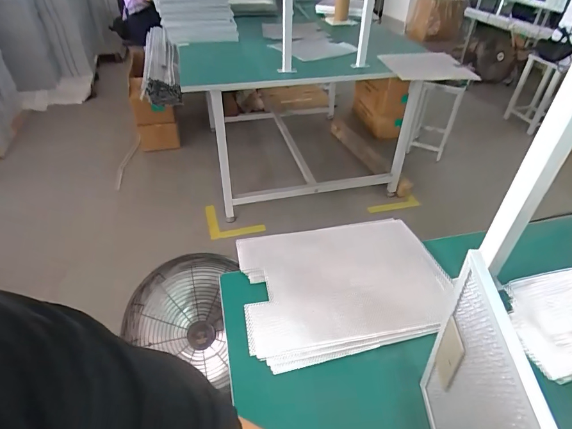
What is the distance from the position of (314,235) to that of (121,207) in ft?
5.735

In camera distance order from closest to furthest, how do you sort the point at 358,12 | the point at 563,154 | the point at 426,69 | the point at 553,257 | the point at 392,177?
the point at 563,154, the point at 553,257, the point at 426,69, the point at 358,12, the point at 392,177

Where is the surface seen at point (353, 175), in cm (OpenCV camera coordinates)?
(35.1, -20.5, 187.8)

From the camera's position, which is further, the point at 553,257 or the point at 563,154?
the point at 553,257

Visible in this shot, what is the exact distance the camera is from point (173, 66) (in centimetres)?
181.2

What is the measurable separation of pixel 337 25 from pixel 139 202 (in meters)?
1.471

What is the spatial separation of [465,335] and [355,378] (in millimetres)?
197

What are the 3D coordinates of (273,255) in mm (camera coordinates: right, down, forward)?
(-22, 74, 650)

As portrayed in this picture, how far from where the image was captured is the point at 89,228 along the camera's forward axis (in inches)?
81.08

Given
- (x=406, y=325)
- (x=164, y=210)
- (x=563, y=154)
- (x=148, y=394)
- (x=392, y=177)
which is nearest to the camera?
(x=148, y=394)

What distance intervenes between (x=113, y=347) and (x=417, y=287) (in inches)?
19.20

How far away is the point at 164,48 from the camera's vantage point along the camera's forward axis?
5.808ft

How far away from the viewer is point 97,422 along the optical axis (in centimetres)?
23.2

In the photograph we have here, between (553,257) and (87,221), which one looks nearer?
(553,257)

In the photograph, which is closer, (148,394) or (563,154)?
(148,394)

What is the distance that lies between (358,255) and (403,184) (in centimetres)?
136.8

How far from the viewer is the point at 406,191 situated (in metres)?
1.917

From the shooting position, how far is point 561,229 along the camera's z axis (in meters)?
0.725

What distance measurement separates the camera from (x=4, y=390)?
0.193 metres

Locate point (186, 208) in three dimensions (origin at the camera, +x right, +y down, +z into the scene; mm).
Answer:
(-564, -34, 2044)

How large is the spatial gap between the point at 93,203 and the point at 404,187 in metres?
1.784

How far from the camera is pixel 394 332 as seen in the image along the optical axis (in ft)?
1.778

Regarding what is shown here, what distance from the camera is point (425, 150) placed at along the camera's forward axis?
2.240 m
